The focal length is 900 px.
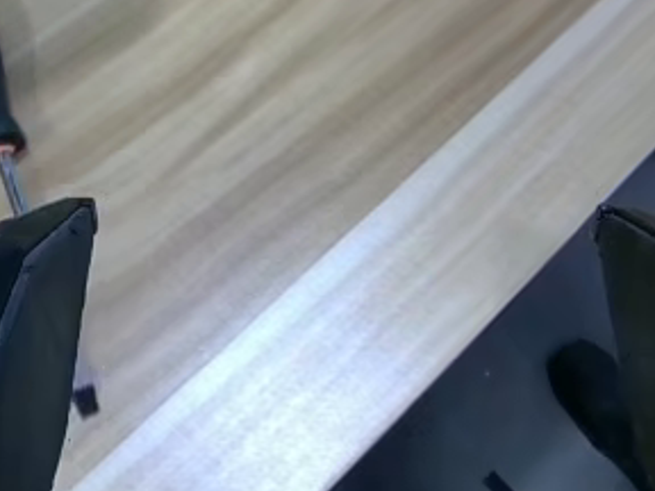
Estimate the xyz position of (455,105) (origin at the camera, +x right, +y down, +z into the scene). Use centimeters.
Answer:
(4.6, -5.1, 32.5)

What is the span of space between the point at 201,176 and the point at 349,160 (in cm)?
5.2

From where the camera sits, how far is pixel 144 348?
0.28 meters

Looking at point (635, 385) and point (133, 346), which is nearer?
point (635, 385)

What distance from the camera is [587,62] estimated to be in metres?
0.33

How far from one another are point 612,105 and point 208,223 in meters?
0.15

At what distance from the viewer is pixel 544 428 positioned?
848 mm

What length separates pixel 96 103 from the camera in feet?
1.05

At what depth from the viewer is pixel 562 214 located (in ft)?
1.01

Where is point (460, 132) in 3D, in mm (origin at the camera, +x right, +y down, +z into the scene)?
(47, -41, 320)

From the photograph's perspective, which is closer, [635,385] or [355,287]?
[635,385]

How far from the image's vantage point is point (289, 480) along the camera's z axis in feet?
0.89

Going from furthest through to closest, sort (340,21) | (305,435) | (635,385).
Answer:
(340,21) → (305,435) → (635,385)

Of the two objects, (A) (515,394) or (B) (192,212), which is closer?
(B) (192,212)

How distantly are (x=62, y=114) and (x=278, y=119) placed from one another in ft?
0.26

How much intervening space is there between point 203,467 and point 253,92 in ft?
0.44

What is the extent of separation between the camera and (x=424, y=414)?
848mm

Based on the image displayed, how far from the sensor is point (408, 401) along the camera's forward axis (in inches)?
11.09

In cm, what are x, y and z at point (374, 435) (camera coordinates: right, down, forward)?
(1.4, 5.7, 27.7)

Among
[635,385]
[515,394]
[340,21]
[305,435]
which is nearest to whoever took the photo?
[635,385]

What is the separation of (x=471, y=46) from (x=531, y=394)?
0.58 m

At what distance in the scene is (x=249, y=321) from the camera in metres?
0.29
